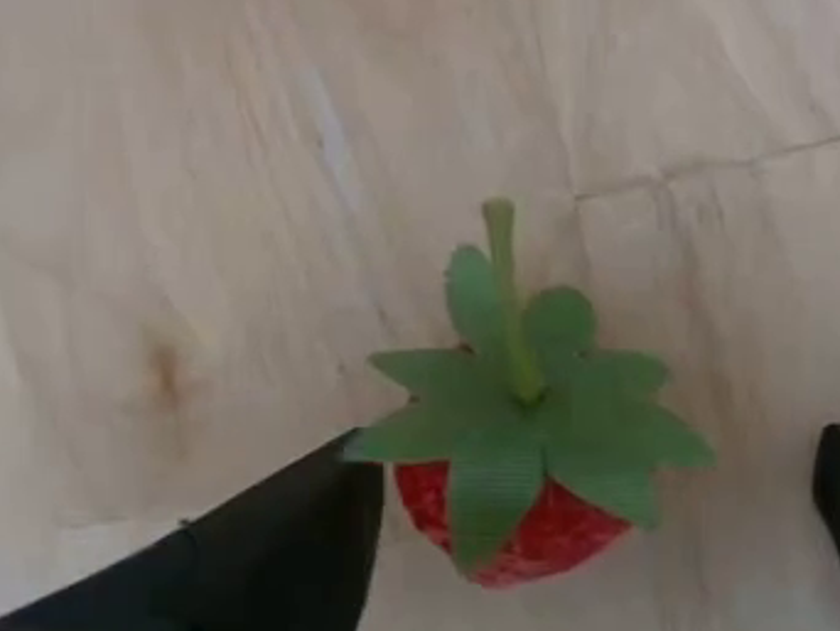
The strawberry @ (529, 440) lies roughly 2 cm from the fingertips.
